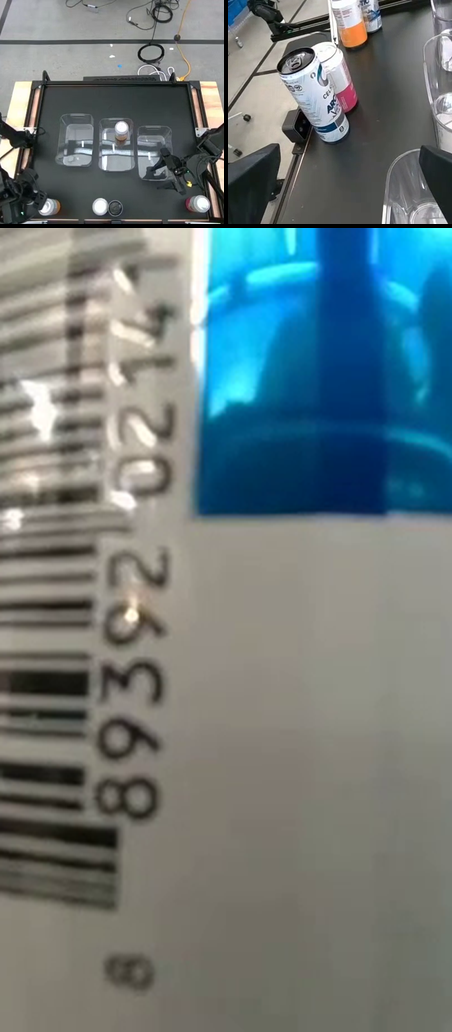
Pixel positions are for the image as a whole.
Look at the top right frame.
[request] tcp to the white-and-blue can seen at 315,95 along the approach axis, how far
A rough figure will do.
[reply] Around 7 inches forward.
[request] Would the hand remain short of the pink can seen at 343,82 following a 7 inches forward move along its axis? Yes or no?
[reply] Yes.
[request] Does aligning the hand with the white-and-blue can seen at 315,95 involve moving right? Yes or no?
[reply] No.
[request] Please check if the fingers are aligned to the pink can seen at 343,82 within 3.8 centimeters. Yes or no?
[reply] Yes.
